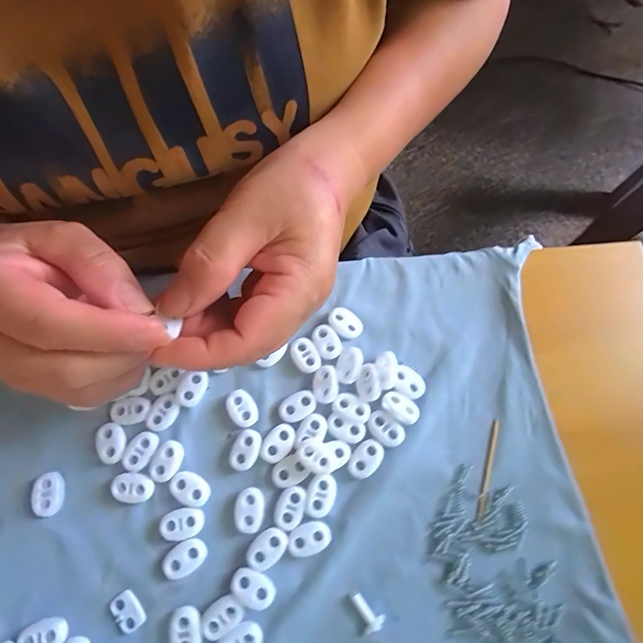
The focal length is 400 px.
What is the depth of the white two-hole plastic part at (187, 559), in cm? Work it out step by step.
Edges: (164, 574), (204, 543)
Physical size ≈ 2.7 cm
Size in the image = sqrt((204 - 164)^2 + (574 - 543)^2) = 51 px
Depth = focal length * physical size / size in the image = 400 * 2.7 / 51 = 21.2 cm
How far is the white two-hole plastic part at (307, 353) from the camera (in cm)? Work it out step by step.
Edges: (296, 339), (313, 372)
Physical size ≈ 2.2 cm
Size in the image = sqrt((313 - 296)^2 + (372 - 339)^2) = 37 px
Depth = focal length * physical size / size in the image = 400 * 2.2 / 37 = 23.8 cm
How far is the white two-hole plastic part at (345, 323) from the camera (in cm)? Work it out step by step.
Edges: (332, 310), (358, 336)
Physical size ≈ 2.3 cm
Size in the image = sqrt((358 - 332)^2 + (336 - 310)^2) = 37 px
Depth = focal length * physical size / size in the image = 400 * 2.3 / 37 = 24.9 cm
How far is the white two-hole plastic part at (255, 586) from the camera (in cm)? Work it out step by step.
Edges: (232, 578), (273, 599)
Physical size ≈ 2.4 cm
Size in the image = sqrt((273 - 232)^2 + (599 - 578)^2) = 46 px
Depth = focal length * physical size / size in the image = 400 * 2.4 / 46 = 20.9 cm
